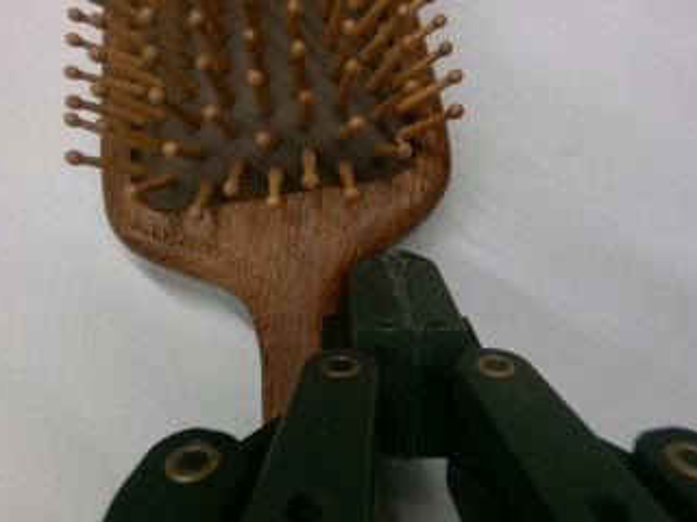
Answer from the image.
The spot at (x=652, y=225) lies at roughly 0.120 metres from the camera.
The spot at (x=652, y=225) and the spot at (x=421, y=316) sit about 0.080 metres from each other.
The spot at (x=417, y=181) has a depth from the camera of 0.093 metres.
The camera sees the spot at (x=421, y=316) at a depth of 0.078 metres.
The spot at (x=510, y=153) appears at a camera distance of 0.127 metres.
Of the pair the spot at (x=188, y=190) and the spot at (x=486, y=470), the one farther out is the spot at (x=188, y=190).
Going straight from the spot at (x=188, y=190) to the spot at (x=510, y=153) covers 0.084 metres.
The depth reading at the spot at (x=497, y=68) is 0.137 metres.
